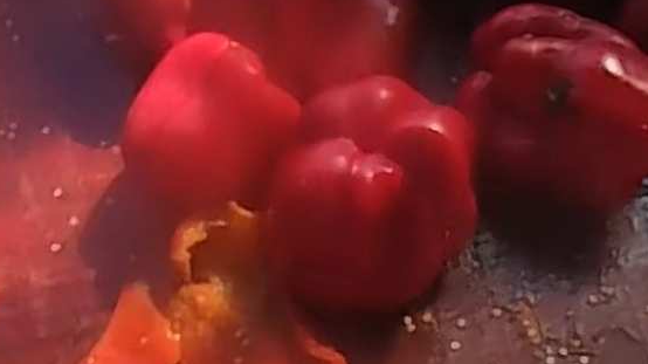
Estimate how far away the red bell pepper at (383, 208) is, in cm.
39.2
